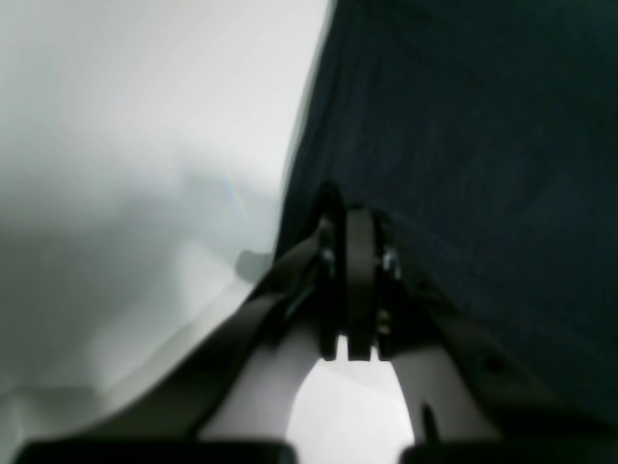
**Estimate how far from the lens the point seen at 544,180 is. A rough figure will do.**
About 22 cm from the camera.

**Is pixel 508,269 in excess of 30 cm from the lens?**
no

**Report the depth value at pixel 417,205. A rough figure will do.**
Looks like 21 cm.

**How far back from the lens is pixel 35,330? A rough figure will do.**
Looks like 17 cm.

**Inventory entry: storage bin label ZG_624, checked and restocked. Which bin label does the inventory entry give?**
The bin label is ZG_624.

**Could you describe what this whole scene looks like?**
A blurry close-up shows black gripper parts in front of a large, dark, plain item. The item lies against a pale, whitish surface with soft grey shadows on the left.

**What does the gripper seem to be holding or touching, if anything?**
Possibly the dark item; contact is unclear

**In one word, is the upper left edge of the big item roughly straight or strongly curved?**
Straight

